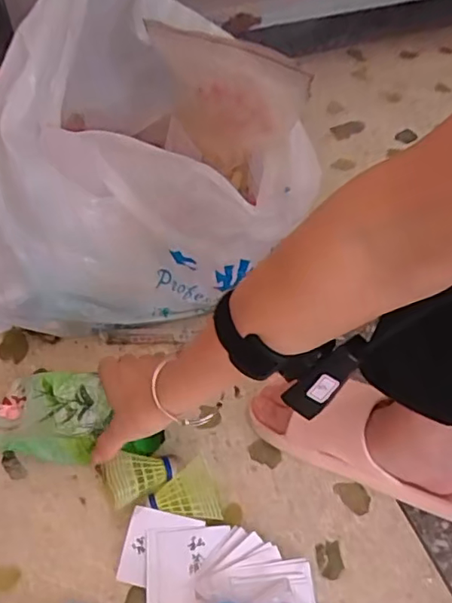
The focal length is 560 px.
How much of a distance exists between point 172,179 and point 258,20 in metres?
0.485

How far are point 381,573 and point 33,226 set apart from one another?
1.541 ft

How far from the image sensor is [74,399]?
22.01 inches

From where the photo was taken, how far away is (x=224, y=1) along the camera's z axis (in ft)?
2.951

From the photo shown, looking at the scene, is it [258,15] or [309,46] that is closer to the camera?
[258,15]

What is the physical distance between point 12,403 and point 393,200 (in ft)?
1.464

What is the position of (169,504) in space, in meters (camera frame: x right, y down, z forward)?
(-0.054, 0.196, 0.521)

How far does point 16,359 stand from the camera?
650 millimetres

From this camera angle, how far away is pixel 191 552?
504 millimetres

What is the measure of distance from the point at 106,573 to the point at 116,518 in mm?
53

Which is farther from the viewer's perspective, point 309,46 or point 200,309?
point 309,46

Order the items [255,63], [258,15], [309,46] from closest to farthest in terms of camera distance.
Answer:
1. [255,63]
2. [258,15]
3. [309,46]

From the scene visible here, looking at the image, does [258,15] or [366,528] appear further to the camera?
[258,15]

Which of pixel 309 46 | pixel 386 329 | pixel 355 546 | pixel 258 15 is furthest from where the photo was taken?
pixel 309 46

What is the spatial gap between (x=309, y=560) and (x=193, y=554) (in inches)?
4.40

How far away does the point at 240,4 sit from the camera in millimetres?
920

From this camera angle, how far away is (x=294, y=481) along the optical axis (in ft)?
1.859

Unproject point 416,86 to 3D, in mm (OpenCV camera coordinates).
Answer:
(355, -394, 1089)

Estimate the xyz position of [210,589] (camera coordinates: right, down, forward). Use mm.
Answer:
(-14, 263, 485)

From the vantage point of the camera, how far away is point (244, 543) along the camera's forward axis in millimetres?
509

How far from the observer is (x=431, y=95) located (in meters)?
1.067

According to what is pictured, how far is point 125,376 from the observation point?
50.5 cm

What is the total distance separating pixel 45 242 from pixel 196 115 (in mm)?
311
